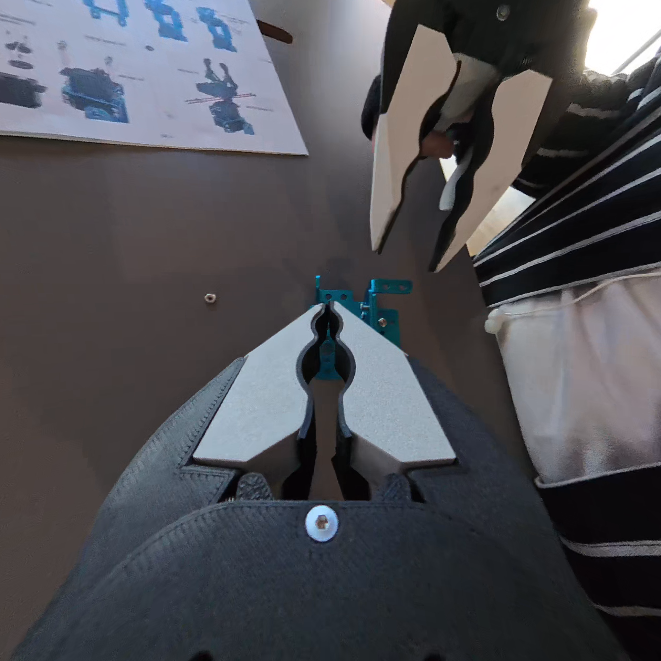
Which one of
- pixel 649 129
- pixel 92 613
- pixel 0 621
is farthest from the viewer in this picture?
pixel 649 129

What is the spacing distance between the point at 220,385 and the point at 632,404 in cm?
20.8

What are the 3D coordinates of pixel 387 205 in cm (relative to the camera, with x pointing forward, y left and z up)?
(14.2, -2.9, 6.4)

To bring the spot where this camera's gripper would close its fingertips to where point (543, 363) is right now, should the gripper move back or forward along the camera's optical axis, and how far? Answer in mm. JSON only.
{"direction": "forward", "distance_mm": 32}

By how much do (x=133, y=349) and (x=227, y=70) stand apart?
0.242m

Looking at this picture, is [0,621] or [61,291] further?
[61,291]

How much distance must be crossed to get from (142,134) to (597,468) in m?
0.349

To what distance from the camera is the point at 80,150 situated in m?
0.166

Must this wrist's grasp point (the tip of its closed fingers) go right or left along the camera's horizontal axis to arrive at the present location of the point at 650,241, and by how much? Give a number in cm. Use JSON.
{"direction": "right", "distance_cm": 17.9}

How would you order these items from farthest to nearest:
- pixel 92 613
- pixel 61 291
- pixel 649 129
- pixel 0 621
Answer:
pixel 649 129 > pixel 61 291 > pixel 0 621 > pixel 92 613

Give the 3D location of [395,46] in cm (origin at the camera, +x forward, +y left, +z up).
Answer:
(12.9, -3.0, 13.2)

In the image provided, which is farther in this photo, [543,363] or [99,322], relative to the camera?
[543,363]

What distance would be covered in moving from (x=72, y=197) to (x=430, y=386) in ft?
0.689

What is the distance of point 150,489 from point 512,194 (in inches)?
63.16

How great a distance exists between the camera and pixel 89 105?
0.175m

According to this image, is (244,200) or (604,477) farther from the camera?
(244,200)

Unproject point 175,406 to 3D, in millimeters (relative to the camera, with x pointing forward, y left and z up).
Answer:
(140, 78, -38)

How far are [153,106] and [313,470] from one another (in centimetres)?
26.2

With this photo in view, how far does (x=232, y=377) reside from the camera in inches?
3.45

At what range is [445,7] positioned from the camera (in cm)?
12.8

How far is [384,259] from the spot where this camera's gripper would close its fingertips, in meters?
0.093

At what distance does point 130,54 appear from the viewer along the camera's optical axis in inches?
7.86

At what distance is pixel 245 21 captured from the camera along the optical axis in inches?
10.20

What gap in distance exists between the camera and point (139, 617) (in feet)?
0.132

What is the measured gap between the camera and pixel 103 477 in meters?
0.121

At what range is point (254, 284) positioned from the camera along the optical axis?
0.579 feet

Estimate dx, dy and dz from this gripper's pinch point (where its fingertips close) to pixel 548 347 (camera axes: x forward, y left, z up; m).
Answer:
(0.031, -0.145, -0.025)
